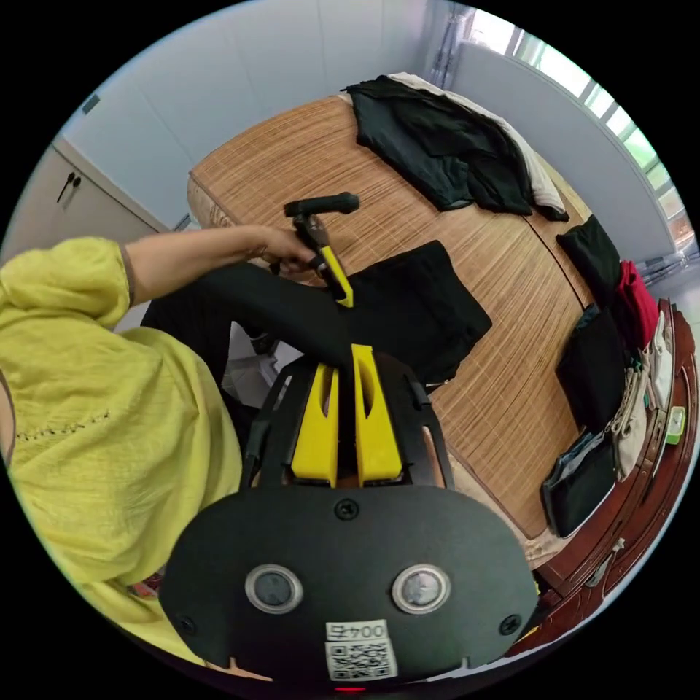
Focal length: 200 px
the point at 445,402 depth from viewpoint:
42.3 cm
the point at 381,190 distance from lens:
45.6 cm
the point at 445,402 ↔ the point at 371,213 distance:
49.8 cm
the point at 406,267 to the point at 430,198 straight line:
26.8 cm
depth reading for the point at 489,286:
44.1 cm
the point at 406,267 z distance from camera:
40.7 cm
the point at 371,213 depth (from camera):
45.0 cm
